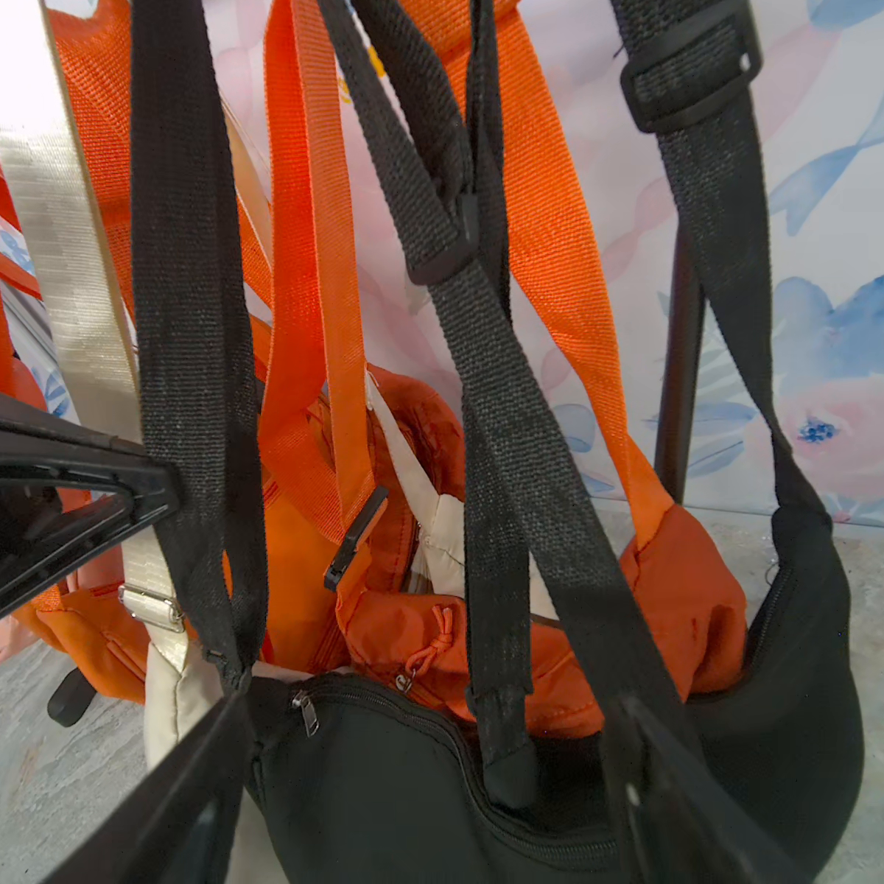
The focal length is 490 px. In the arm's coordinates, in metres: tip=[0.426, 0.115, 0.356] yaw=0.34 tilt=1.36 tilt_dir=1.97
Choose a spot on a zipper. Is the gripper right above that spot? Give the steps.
Zipper: pixel (365, 695)
Spot straight below the gripper: below the picture
Offset right in the picture ≈ -0.103 m
Offset up in the picture ≈ 0.111 m
Picture right, in the arm's axes = (cos(yaw), sin(yaw)) = (cos(0.34), sin(0.34)) = (0.943, 0.333)
Picture up, in the arm's axes = (-sin(yaw), cos(yaw)) = (-0.333, 0.943)
Move = offset right * picture right + offset up * picture up = -0.103 * (0.943, 0.333) + 0.111 * (-0.333, 0.943) = (-0.134, 0.070) m
Goal = tip + move = (0.426, 0.115) + (-0.134, 0.070) = (0.292, 0.185) m
Length of the move = sqrt((-0.134)^2 + 0.070^2) = 0.151 m
Lined up (within 0.02 m)? 0.151 >= 0.02, so no
